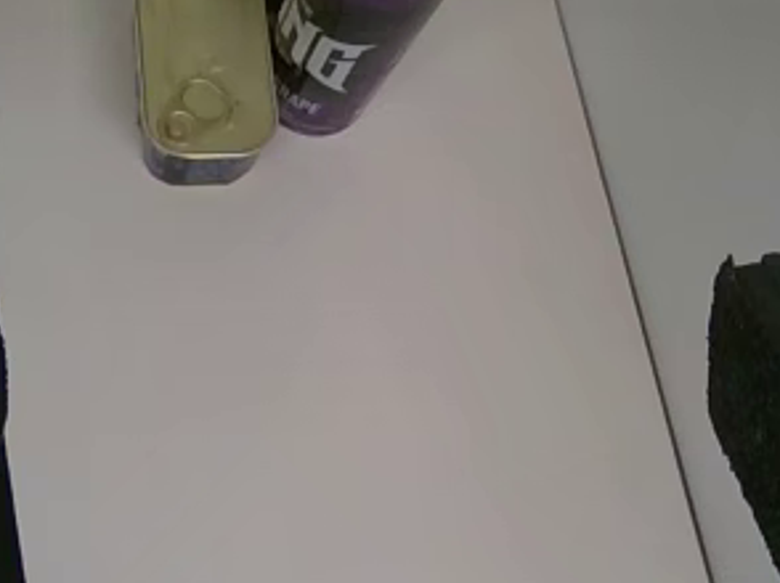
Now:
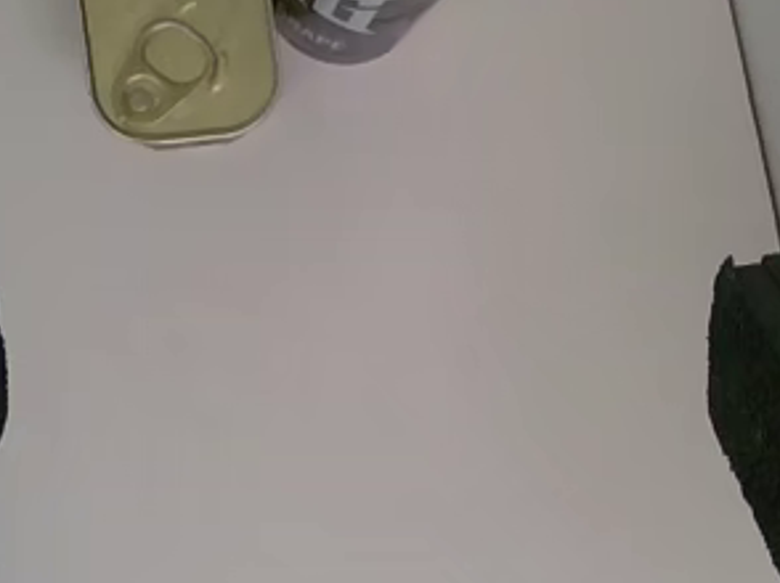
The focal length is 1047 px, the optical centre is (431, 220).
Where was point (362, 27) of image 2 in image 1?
[338, 84]
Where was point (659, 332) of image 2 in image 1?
[545, 347]
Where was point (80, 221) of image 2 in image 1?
[111, 234]
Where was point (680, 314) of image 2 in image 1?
[560, 334]
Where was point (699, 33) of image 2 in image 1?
[565, 135]
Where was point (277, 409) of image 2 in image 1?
[255, 386]
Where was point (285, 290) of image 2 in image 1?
[264, 296]
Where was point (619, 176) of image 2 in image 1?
[511, 230]
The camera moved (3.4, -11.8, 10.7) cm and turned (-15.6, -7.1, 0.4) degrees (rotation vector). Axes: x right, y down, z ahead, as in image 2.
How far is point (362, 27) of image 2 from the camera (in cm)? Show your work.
Same point in image 1: (338, 84)
Lens distortion: small
With the camera's turn undone = (338, 84) rotated by (15.6, 7.1, -0.4) degrees = (465, -223)
Disparity in y = -223 - 27 = -250 px
Pixels from centre = -223 - 220 = -443 px
Depth = (focal length * move down - pixels from centre * move ahead) / disparity = (1047 * (-11.8) - (-443) * 10.7) / (-250) = (-12354.6 - (-4740.1)) / (-250) = -7614.5 / (-250) = 30.5 cm
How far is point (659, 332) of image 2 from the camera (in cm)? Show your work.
Same point in image 1: (545, 347)
Lens distortion: small
With the camera's turn undone = (545, 347) rotated by (15.6, 7.1, -0.4) degrees = (680, 58)
Disparity in y = 58 - 332 = -274 px
Pixels from centre = 58 - 220 = -162 px
Depth = (focal length * move down - pixels from centre * move ahead) / disparity = (1047 * (-11.8) - (-162) * 10.7) / (-274) = (-12354.6 - (-1733.4)) / (-274) = -10621.2 / (-274) = 38.8 cm
